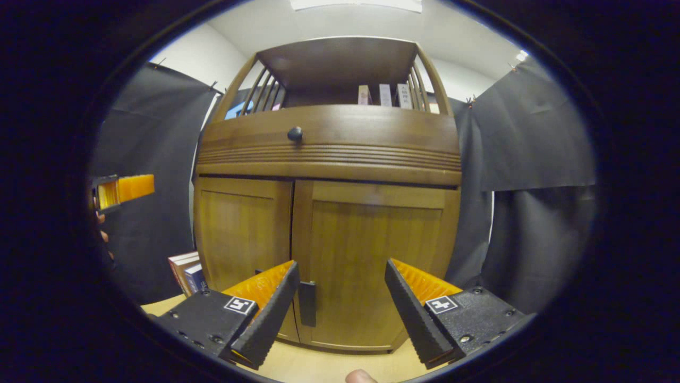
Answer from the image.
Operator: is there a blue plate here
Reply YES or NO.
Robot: NO
Operator: Need depth of the drawer knob located at (295, 133) from the camera. Measure in mm. Answer "null" if you can't see it.
Robot: about 232mm
Operator: Point to the shoe cabinet, then give the depth in mm. Answer "null" if you can't see it.
Robot: (324, 212), 249mm
